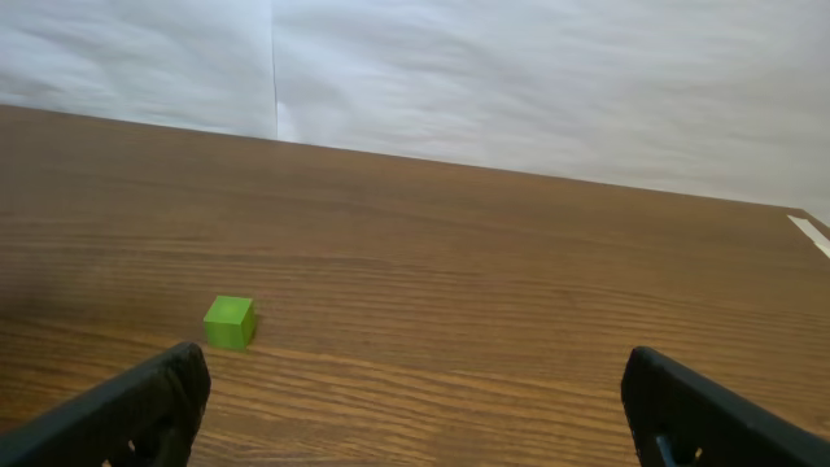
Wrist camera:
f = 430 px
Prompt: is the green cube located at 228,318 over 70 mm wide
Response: no

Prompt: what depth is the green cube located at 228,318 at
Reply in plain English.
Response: The camera is separated from the green cube located at 228,318 by 302 mm.

